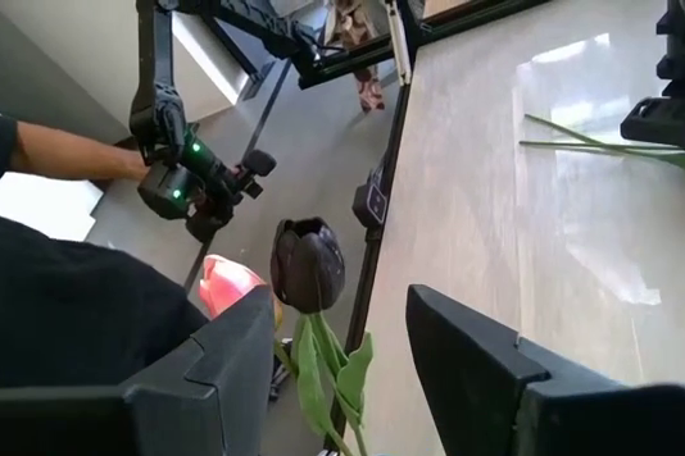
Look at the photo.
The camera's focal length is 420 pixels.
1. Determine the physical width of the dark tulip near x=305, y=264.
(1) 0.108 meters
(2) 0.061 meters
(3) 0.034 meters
(3) 0.034 meters
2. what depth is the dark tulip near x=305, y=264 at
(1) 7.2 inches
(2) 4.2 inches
(1) 7.2 inches
